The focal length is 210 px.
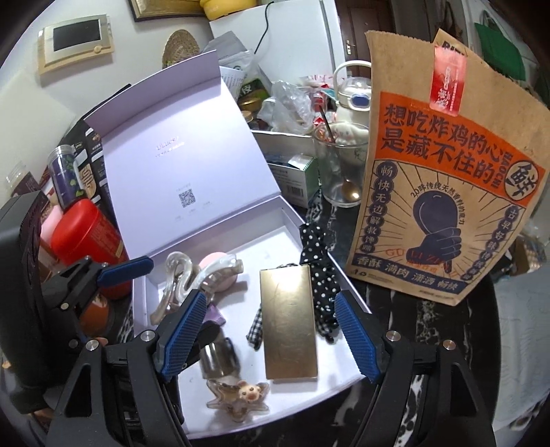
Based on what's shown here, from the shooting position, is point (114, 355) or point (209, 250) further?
point (209, 250)

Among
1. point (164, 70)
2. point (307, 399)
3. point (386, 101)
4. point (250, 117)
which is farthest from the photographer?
point (250, 117)

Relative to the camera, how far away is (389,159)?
0.378 feet

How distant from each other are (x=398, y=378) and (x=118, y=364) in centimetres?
11.1

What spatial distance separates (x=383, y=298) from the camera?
20.6 cm

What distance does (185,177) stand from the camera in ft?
0.820

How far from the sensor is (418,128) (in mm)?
89

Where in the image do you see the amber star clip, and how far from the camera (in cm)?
(237,399), 14.5 cm

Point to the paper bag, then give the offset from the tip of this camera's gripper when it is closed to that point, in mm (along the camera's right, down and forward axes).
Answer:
[446,172], offset (112, -77, -32)

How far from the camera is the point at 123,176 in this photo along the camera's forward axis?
24.1 cm

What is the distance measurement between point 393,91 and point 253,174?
19.9 centimetres

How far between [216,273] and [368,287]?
6.70 inches

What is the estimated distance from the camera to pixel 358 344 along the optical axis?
81 mm

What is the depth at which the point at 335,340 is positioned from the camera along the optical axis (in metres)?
0.188

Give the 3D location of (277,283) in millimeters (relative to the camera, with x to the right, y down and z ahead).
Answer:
(6, 42, 178)

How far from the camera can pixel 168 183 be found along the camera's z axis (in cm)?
24.7

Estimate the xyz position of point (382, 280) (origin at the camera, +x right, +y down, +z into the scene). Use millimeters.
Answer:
(122, 50, 205)

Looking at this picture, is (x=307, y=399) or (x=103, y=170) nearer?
(x=307, y=399)

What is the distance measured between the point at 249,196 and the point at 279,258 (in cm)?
8.7
